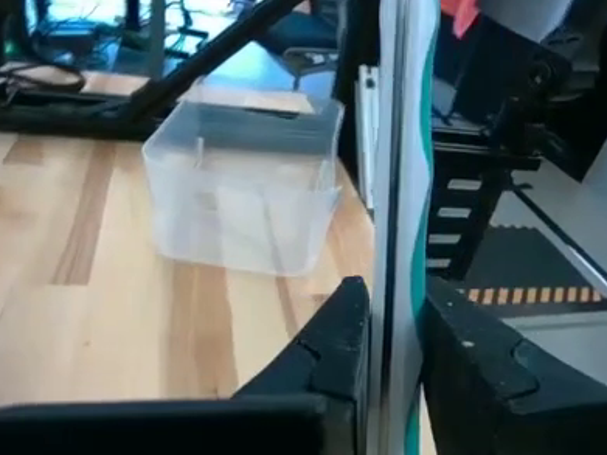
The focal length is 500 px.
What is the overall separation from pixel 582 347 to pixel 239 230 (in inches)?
69.55

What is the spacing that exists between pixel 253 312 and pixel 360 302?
0.27 m

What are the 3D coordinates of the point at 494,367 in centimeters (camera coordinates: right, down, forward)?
(2.5, 1.8, 6.5)

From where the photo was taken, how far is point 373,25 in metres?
0.51

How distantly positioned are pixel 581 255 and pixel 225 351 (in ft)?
7.79

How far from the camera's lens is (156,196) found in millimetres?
357

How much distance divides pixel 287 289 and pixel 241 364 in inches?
3.13

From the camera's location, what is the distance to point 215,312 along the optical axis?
1.144 feet

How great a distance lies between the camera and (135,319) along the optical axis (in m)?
0.33

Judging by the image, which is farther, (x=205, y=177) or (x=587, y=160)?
(x=587, y=160)

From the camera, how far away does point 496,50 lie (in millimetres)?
3205

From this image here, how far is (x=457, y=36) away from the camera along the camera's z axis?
3.79 meters

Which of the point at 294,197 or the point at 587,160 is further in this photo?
the point at 587,160

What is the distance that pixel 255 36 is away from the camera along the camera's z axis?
49.6 cm

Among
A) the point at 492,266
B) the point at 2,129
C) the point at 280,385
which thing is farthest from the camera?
the point at 492,266

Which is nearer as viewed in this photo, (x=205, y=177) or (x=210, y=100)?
(x=205, y=177)

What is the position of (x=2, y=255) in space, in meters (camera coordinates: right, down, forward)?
(-0.205, 0.019, 0.361)

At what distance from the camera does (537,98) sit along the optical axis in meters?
0.60

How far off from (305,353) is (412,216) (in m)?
0.03

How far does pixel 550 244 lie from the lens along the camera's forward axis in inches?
90.88

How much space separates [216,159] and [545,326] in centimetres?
167.1

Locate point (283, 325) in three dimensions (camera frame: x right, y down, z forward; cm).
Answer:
(-1.3, 6.7, 34.9)

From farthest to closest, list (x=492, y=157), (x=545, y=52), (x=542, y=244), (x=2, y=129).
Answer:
(x=542, y=244) > (x=492, y=157) > (x=545, y=52) > (x=2, y=129)
